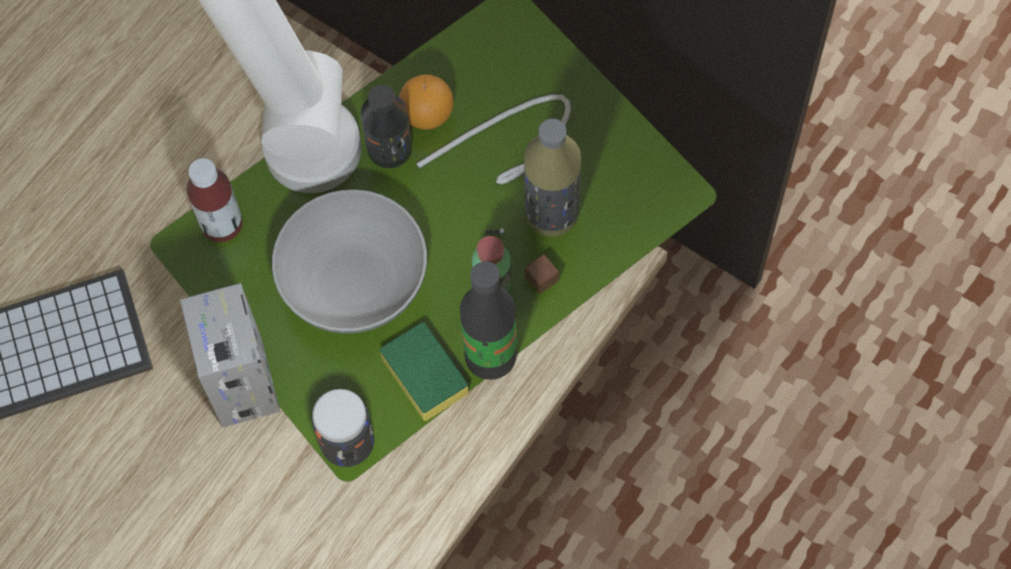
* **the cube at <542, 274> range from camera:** 2.1 meters
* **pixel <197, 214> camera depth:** 2.1 meters
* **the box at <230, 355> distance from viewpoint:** 2.0 meters
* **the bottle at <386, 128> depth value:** 2.1 meters
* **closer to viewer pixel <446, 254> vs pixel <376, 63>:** Pixel <446, 254>
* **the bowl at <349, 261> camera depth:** 2.2 meters
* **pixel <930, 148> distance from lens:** 3.0 meters
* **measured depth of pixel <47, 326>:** 2.1 meters
